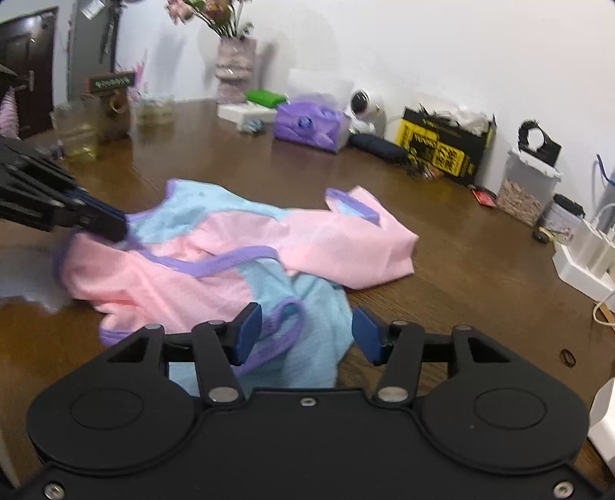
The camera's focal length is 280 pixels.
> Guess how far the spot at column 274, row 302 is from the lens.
Approximately 6.8 in
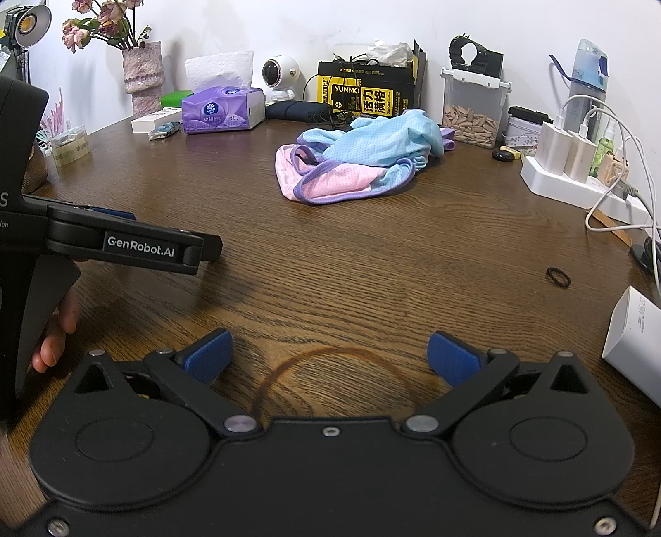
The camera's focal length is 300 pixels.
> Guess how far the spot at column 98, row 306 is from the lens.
Approximately 6.7 in
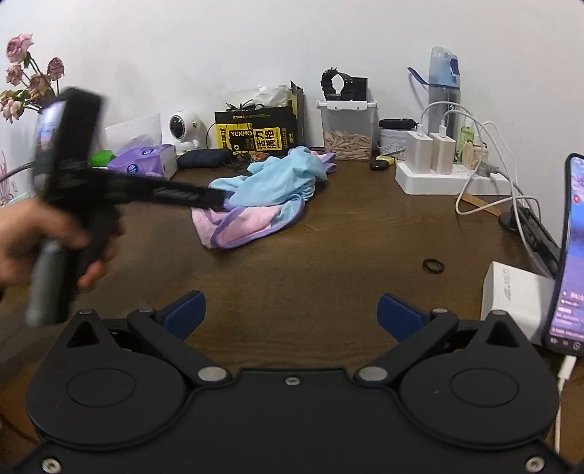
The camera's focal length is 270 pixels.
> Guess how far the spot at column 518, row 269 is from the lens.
Approximately 6.9 in
